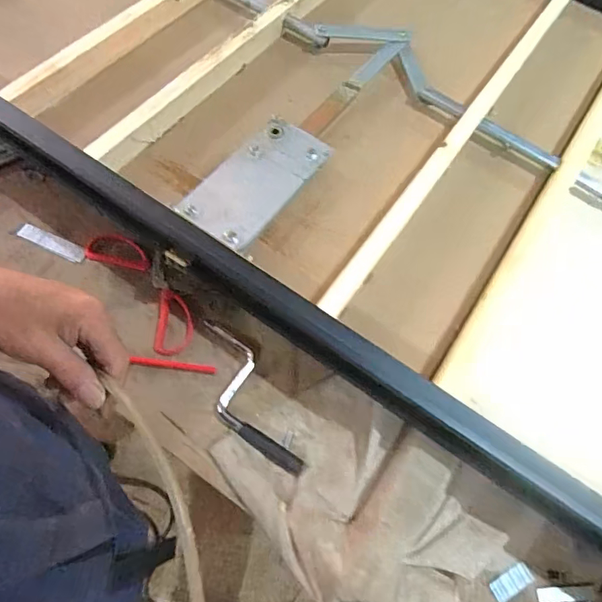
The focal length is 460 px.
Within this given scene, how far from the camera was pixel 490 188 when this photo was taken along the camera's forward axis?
27.62 inches

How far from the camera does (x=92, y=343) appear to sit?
0.355 meters

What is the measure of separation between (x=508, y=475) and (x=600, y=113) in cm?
62.8

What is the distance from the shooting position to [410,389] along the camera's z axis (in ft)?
1.612

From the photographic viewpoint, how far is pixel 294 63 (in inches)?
30.20

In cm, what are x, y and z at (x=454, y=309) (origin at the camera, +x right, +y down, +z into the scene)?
(19.9, 1.2, 60.1)

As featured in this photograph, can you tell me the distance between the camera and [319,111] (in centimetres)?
71.5

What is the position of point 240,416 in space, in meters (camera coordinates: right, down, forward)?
(-0.078, 0.148, 0.586)

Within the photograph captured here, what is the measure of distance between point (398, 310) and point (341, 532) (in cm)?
27.4

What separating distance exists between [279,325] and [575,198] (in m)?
0.475

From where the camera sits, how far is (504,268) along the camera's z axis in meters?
0.623

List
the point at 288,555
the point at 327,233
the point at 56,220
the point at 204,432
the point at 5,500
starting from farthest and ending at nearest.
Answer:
1. the point at 56,220
2. the point at 327,233
3. the point at 204,432
4. the point at 288,555
5. the point at 5,500

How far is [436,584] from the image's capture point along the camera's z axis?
0.498 metres

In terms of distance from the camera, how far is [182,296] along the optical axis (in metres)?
0.660

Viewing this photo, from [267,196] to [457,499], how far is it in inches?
17.47

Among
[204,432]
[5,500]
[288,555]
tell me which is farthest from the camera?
[204,432]

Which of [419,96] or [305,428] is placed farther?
[419,96]

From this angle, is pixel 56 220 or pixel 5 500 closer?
pixel 5 500

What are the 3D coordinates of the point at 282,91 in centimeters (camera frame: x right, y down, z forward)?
(-3.0, -32.7, 72.8)

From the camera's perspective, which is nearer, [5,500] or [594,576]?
[5,500]

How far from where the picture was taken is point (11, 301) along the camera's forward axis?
0.340 meters

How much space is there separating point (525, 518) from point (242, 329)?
431 mm

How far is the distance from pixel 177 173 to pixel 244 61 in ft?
0.785
